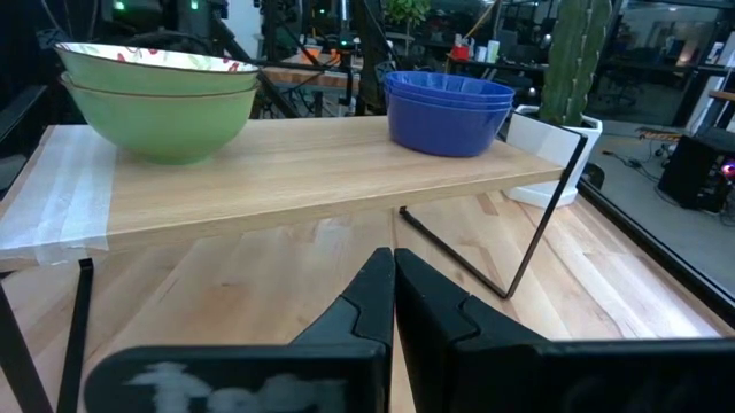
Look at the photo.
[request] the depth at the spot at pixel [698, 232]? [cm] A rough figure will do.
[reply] 250 cm
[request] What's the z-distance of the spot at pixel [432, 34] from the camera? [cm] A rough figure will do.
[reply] 358 cm
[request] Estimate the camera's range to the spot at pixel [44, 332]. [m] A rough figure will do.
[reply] 0.29 m
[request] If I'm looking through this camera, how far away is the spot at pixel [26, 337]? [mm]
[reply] 288 mm
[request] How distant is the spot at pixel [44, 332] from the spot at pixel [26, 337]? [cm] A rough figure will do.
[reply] 1 cm
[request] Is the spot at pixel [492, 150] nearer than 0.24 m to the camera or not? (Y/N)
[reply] N
